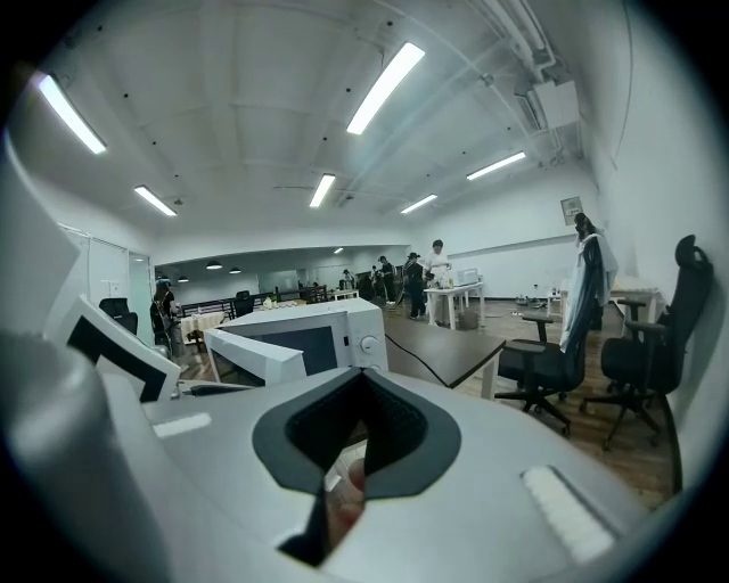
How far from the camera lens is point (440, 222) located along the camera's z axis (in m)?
5.191

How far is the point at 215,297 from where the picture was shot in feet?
15.012

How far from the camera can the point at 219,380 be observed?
32.2 centimetres

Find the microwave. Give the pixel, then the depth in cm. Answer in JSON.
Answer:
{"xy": [330, 330], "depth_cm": 42.5}

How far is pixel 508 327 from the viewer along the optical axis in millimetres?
2392

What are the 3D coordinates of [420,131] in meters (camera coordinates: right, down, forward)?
(0.957, -2.664, 2.261)

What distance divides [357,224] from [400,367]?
524.5 cm

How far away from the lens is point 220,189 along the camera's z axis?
3076mm

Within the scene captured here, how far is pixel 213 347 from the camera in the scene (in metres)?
0.306

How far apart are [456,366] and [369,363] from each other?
1.125ft

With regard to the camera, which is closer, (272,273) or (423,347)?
(423,347)

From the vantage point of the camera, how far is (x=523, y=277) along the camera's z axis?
3.432m

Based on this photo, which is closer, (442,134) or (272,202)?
(442,134)

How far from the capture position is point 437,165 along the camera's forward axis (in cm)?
332.8

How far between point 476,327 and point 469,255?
2763 millimetres

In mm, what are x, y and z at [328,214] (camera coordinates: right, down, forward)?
(-1075, -2184, 4864)

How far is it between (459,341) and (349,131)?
7.836ft
